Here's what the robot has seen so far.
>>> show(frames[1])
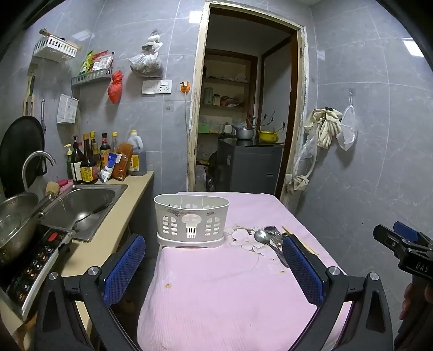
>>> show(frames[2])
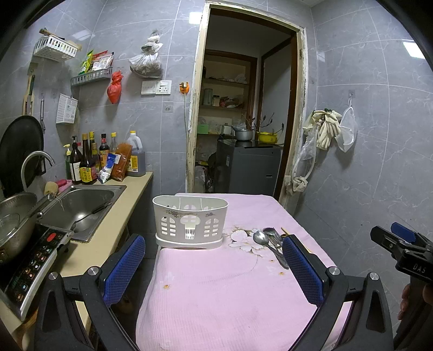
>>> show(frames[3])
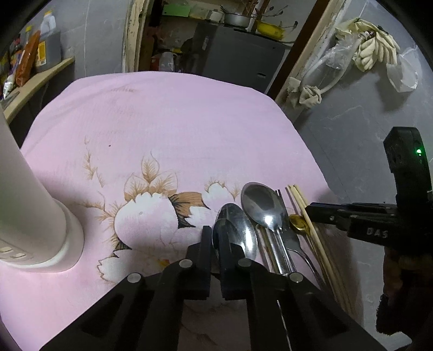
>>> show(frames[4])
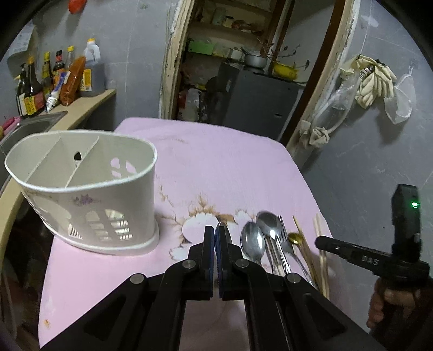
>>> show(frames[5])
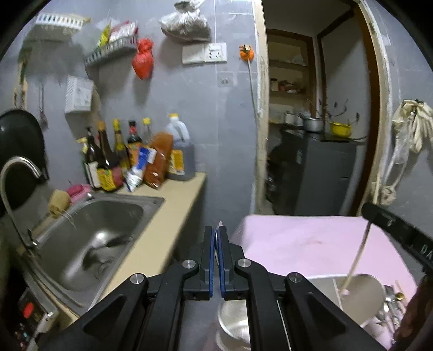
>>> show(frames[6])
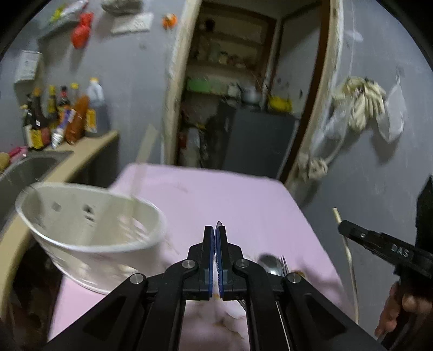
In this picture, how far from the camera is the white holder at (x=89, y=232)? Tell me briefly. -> Around 17.5 centimeters.
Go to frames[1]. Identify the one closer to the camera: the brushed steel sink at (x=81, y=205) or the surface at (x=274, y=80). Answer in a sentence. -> The brushed steel sink at (x=81, y=205) is closer.
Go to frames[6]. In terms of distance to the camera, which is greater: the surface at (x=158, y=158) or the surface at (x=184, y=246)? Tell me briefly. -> The surface at (x=158, y=158), by depth.
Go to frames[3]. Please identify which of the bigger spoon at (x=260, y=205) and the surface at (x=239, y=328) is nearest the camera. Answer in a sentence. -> The surface at (x=239, y=328) sits closer.
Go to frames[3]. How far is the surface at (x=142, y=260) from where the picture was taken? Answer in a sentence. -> It's about 10.6 centimeters away.
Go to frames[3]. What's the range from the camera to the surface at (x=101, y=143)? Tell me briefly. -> Close to 14.0 centimeters.
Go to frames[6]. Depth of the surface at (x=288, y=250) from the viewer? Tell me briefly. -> Around 28.2 centimeters.
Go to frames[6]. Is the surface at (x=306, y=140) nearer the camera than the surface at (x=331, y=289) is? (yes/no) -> No
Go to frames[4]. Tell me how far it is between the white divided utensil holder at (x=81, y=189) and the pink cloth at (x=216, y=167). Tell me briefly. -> 24.8 centimeters or so.
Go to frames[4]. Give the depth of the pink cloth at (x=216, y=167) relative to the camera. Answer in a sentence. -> It's roughly 30.9 centimeters from the lens.
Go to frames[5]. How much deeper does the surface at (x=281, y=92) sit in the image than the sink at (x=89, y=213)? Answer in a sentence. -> The surface at (x=281, y=92) is farther by 108.6 centimeters.
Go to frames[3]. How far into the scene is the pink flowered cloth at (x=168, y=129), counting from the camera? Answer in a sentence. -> The depth is 17.7 centimeters.
